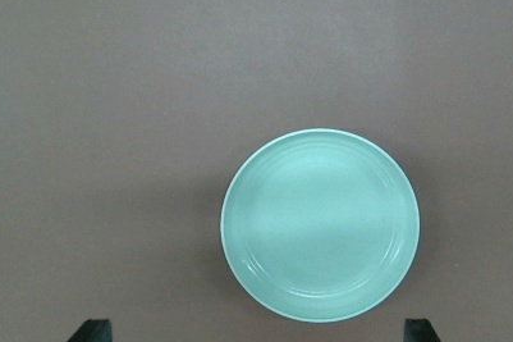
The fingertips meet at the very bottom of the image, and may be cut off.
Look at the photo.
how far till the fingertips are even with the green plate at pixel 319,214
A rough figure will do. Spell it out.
Thirteen inches

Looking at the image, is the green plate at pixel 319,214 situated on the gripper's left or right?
Right

